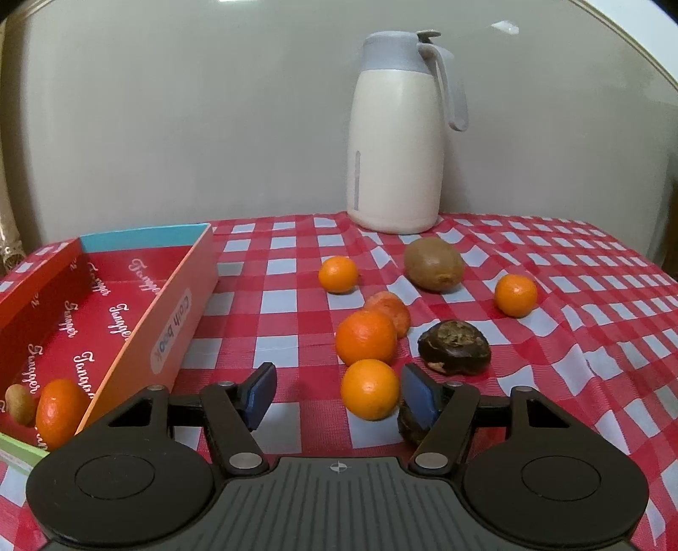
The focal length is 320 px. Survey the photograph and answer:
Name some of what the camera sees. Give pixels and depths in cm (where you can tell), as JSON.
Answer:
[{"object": "kiwi", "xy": [433, 263], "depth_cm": 25.4}, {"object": "dark fruit", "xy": [411, 424]}, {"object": "small tan fruit", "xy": [19, 404]}, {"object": "red box", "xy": [178, 313], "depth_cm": 18.4}, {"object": "reddish fruit", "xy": [392, 311]}, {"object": "red-check cloth", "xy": [292, 335], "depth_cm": 22.2}]

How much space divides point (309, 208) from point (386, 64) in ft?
0.843

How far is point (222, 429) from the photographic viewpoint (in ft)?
0.236

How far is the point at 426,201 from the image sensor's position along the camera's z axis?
373mm

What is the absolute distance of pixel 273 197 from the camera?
474mm

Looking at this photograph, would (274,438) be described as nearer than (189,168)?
Yes

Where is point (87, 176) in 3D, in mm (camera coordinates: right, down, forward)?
(-436, -203, 393)

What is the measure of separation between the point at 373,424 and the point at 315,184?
39.7 centimetres

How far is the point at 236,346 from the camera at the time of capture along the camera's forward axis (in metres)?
0.209

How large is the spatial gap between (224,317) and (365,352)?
0.120m

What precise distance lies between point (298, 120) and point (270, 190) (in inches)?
4.62

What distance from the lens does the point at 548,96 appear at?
1.347 feet

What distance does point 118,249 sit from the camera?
0.258 meters

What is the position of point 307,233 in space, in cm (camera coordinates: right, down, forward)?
(-3.8, -7.3, 38.5)

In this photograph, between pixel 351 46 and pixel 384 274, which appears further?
pixel 351 46

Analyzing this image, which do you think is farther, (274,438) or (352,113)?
(352,113)

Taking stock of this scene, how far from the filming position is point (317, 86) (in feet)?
1.290

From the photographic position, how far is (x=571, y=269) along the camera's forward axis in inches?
12.60
